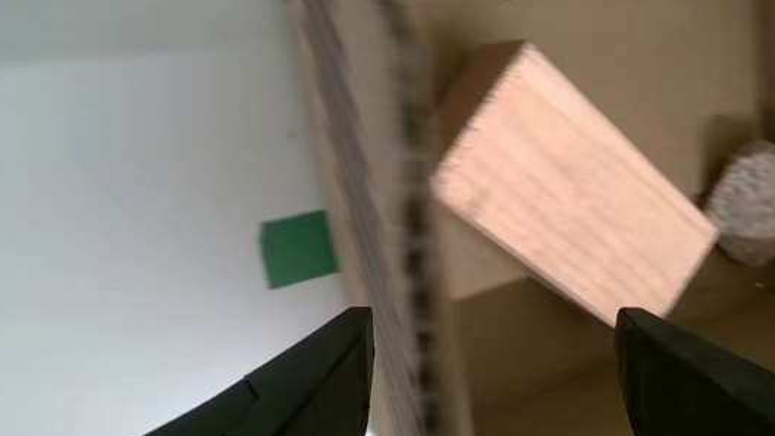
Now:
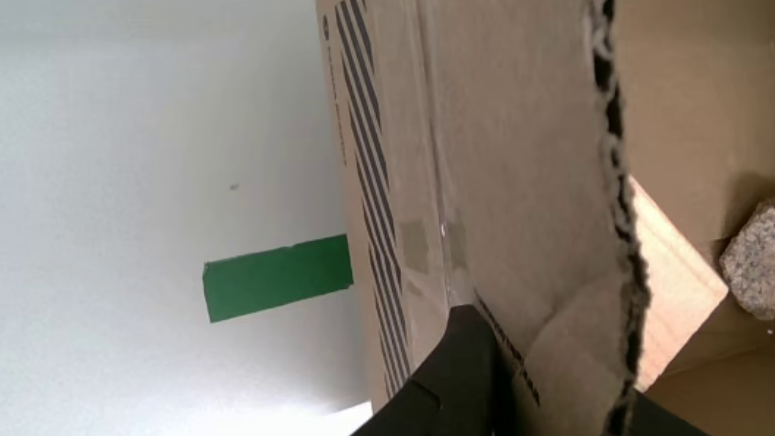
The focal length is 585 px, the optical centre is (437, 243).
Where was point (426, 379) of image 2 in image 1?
on the gripper
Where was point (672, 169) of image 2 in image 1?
[643, 122]
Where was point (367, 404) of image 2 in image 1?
hidden
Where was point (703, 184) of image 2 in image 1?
[676, 136]
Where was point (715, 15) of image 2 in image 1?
out of view
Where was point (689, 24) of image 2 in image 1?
out of view
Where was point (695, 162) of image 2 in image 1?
[665, 114]
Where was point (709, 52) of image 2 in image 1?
[668, 3]
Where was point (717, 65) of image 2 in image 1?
[676, 16]
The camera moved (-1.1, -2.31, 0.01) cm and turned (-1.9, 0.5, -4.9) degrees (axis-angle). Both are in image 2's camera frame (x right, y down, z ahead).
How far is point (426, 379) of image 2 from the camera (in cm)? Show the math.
Match in image 1: it moves with the camera, so can't triangulate
Estimated depth ≈ 7.4 cm
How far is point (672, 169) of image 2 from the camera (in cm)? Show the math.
Match in image 1: (643, 122)
Lens distortion: small
Without the rotation = (643, 122) rotated by (1.9, -0.5, 4.9) degrees = (649, 120)
Disparity in y = 120 - 169 = -49 px
Pixels from centre = 120 - 243 = -123 px
Depth = (focal length · move down - pixels from centre · move ahead) / disparity = (585 · (-2.31) - (-123) · 0.01) / (-49) = (-1351.35 - (-1.23)) / (-49) = -1350.12 / (-49) = 27.6 cm
